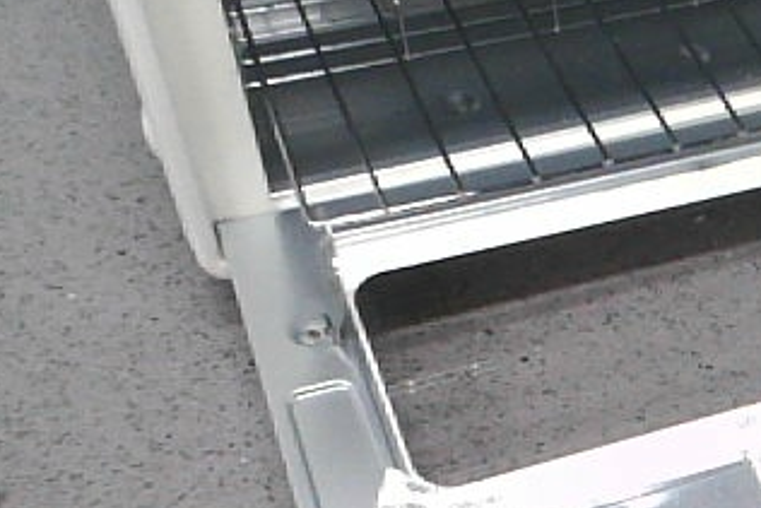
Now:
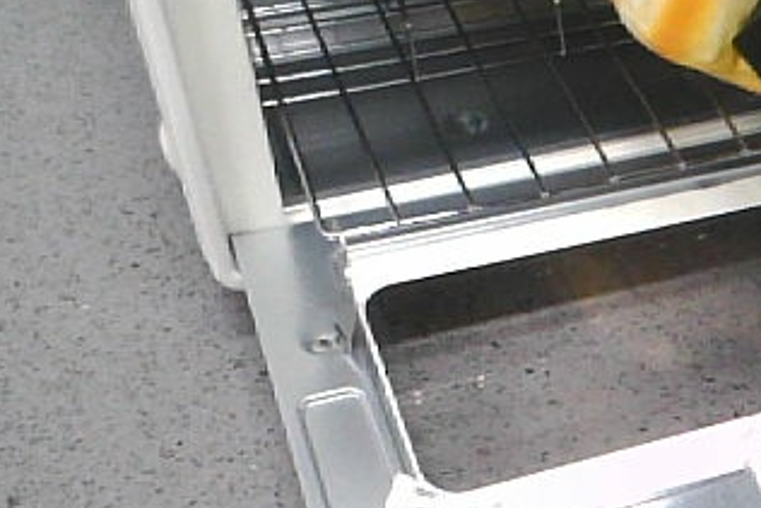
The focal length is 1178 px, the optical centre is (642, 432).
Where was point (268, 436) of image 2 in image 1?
[258, 429]
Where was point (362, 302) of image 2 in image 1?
[351, 290]
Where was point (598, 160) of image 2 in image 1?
[591, 141]
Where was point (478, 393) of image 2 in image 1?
[471, 382]
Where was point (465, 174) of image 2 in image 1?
[455, 158]
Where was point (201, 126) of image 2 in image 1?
[183, 112]
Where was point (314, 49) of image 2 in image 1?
[298, 28]
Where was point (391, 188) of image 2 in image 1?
[378, 173]
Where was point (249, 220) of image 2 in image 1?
[234, 206]
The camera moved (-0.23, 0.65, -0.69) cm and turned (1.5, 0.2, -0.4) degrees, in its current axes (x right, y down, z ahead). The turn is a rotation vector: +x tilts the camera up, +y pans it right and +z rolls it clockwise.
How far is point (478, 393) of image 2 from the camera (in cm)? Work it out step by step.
In image 1: (471, 382)
Lens distortion: small
With the camera's turn undone = (471, 382) rotated by (-1.5, -0.2, 0.4) degrees = (467, 412)
Shift in y = 412 - 393 = 19 px
Pixels from centre = 412 - 432 = -20 px
Depth = (focal length * move down - pixels from centre * move ahead) / shift = (1178 * 0.65 - (-20) * (-0.69)) / 19 = (765.7 - 13.8) / 19 = 751.9 / 19 = 39.6 cm
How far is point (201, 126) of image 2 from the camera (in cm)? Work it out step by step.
In image 1: (183, 112)
Lens distortion: small
With the camera's turn undone = (183, 112) rotated by (-1.5, -0.2, 0.4) degrees = (184, 141)
Shift in x = 184 - 201 = -17 px
Pixels from centre = 184 - 642 = -458 px
Depth = (focal length * move right - pixels from centre * move ahead) / shift = (1178 * (-0.23) - (-458) * (-0.69)) / (-17) = (-270.94 - 316.02) / (-17) = -586.96 / (-17) = 34.5 cm
